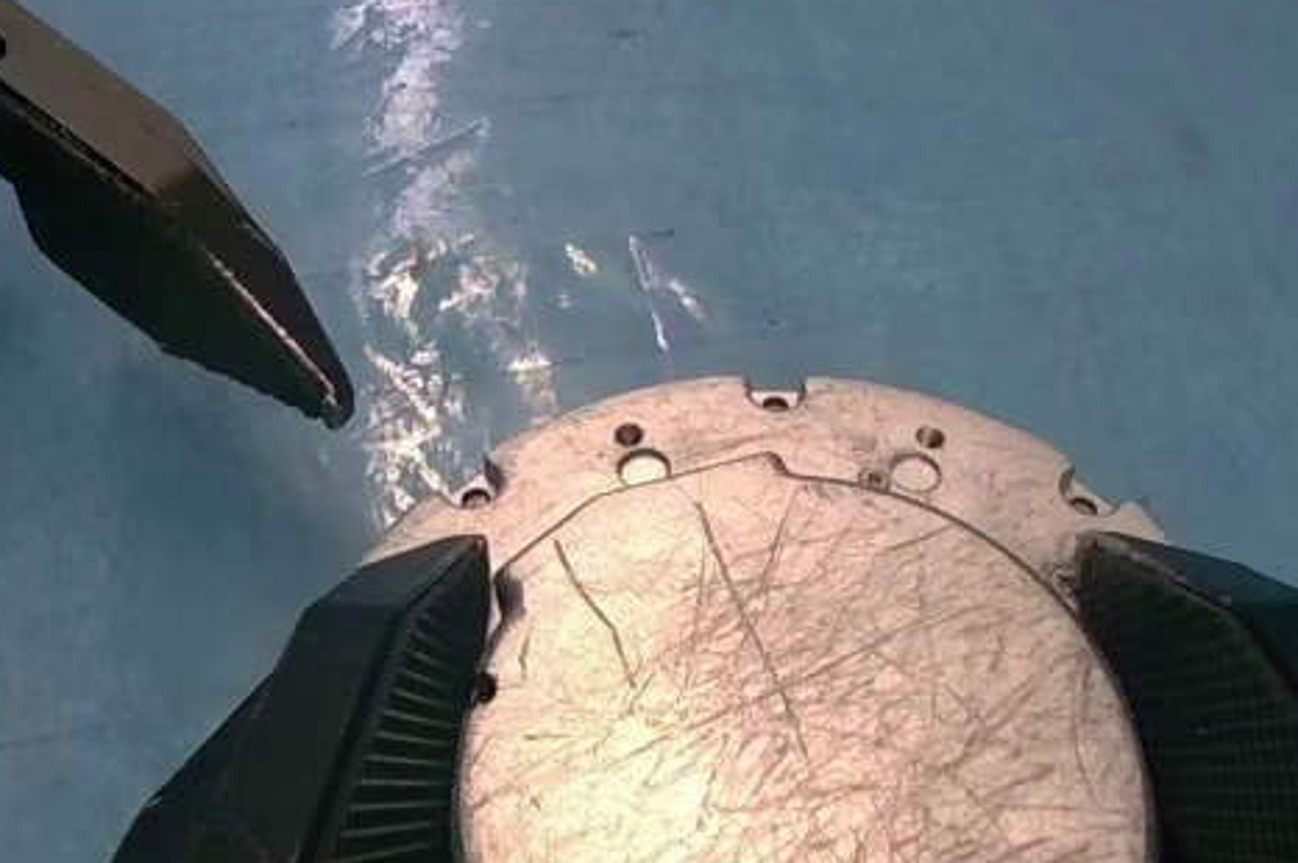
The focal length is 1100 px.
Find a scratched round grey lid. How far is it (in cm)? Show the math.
Pixel: (806, 839)
Edges: (460, 786), (1143, 786)
Apparent size = 1143 - 460 = 683 px
Real size ~ 5.2 cm
Depth = focal length * real size / apparent size = 1100 * 5.2 / 683 = 8.4 cm
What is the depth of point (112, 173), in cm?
11.8
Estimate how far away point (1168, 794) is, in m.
0.084
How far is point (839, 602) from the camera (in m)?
0.096
